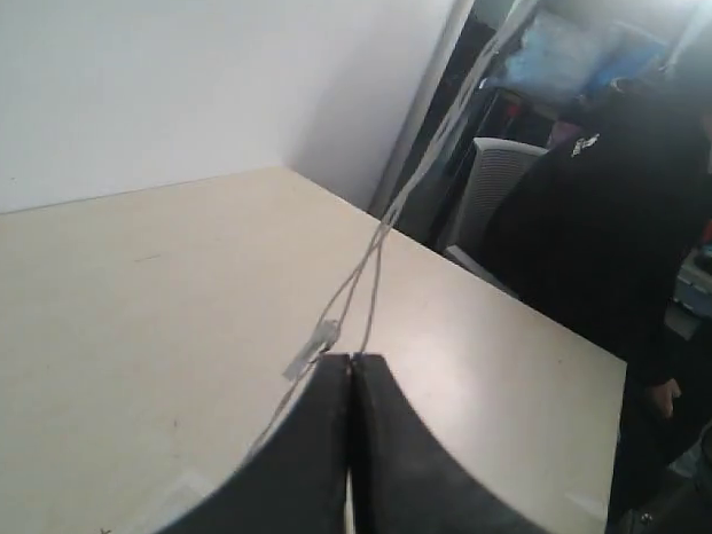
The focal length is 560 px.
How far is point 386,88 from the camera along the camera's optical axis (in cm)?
134.7

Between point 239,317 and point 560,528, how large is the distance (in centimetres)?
39.1

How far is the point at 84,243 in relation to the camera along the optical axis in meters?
0.681

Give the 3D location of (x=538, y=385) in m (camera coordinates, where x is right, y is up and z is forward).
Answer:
(0.240, -0.156, 0.758)

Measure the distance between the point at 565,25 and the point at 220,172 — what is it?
9.795 ft

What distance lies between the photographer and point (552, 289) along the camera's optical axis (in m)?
1.088

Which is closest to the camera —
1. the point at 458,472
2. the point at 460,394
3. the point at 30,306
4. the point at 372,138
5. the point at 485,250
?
the point at 458,472

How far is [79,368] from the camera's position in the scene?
0.512 m

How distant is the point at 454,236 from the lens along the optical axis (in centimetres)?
140.2

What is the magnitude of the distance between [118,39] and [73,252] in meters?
0.256

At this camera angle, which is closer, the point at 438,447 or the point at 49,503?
the point at 438,447

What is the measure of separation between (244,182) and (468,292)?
1.450 feet

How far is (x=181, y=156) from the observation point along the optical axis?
86.5 cm

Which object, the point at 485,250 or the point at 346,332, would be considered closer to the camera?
the point at 346,332

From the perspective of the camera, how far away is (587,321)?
103.8cm

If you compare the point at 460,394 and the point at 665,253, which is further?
the point at 665,253

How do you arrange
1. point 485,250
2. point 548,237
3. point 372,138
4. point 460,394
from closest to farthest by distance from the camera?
point 460,394
point 548,237
point 485,250
point 372,138

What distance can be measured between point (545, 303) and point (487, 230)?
0.878 ft

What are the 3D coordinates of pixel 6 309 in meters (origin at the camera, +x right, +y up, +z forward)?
(-0.332, -0.041, 0.541)

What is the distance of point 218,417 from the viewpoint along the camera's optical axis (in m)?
0.516

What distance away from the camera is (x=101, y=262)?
0.659 meters

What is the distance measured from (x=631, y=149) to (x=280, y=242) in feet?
2.055

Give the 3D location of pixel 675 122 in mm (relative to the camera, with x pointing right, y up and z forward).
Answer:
(529, 241, 939)
